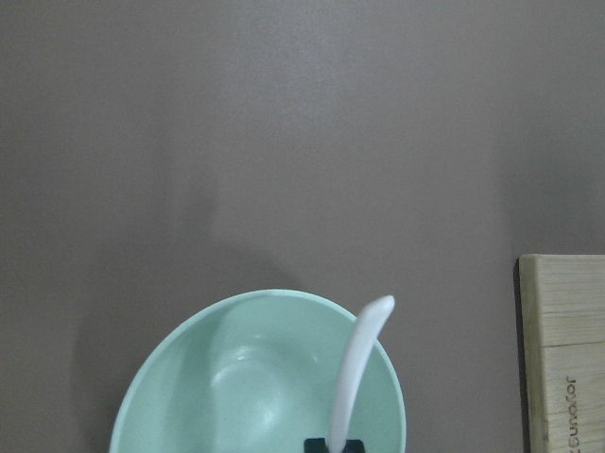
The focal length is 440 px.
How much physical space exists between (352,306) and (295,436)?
0.082 m

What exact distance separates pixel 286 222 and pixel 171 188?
70 mm

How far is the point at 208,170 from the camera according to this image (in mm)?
255

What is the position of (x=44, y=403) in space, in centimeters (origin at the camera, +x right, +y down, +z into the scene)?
(-12.7, 8.6, 21.5)

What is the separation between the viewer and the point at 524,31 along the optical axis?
13.86 inches

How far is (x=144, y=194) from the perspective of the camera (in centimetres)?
24.2

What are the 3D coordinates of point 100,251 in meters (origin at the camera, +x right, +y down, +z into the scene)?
(-0.107, 0.012, 0.232)

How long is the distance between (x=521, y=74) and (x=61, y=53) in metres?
0.322

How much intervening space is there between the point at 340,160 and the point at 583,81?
0.242m

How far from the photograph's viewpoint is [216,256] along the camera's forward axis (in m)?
0.251

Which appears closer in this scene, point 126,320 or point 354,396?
point 354,396

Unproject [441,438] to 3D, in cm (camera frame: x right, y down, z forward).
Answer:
(9.0, 13.6, 28.5)

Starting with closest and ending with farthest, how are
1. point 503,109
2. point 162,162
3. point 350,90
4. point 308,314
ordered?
1. point 308,314
2. point 162,162
3. point 350,90
4. point 503,109

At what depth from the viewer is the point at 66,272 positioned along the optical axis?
0.739 ft

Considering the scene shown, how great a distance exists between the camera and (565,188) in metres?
0.347

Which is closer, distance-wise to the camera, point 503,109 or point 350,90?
point 350,90

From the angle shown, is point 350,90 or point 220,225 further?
point 350,90

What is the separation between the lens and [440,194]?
0.307 metres

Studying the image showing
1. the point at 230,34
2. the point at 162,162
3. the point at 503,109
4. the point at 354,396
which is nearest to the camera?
the point at 354,396

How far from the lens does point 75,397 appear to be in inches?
8.65

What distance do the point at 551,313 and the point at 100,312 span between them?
29.0 centimetres

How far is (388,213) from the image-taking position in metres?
0.292

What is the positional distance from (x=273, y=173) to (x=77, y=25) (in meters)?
0.134
